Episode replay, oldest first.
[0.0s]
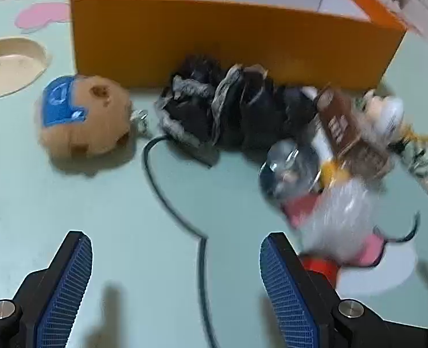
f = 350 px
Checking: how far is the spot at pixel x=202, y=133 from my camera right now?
About 7.2 inches
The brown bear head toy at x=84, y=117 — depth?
About 6.4 inches
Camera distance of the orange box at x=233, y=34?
About 7.9 inches
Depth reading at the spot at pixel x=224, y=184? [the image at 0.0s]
About 7.5 inches
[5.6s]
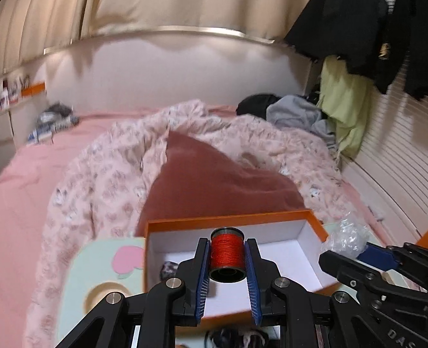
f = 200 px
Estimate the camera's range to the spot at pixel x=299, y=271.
About 9.8 inches
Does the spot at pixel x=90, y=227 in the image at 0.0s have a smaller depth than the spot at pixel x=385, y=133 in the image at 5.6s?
Yep
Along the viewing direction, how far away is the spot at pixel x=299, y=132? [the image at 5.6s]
About 37.4 inches
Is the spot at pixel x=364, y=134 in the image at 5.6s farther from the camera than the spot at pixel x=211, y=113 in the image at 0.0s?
Yep
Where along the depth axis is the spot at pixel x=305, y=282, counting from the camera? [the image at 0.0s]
About 3.6 inches
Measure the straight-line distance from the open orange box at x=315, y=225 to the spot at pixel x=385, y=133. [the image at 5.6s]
About 29.1 inches
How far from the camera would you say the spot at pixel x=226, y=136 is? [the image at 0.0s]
About 7.6 inches
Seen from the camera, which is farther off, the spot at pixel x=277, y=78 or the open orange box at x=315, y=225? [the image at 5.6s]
The spot at pixel x=277, y=78
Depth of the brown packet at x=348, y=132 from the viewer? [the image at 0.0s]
About 7.2 inches
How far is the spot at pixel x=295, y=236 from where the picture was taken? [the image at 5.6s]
About 11.6 inches
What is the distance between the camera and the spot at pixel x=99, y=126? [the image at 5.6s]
About 39.5 inches
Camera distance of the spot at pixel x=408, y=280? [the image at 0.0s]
About 6.8 inches
